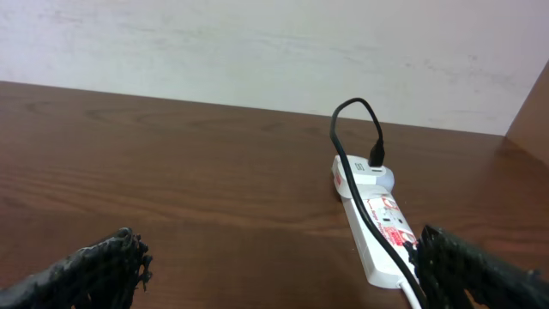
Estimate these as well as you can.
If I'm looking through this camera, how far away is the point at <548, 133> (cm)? 56.1cm
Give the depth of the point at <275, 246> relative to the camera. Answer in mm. 298mm
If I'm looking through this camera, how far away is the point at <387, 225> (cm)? 30.0cm
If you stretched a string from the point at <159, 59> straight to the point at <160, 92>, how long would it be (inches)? 2.7in
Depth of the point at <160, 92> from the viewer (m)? 0.583m
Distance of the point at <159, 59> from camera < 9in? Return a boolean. False
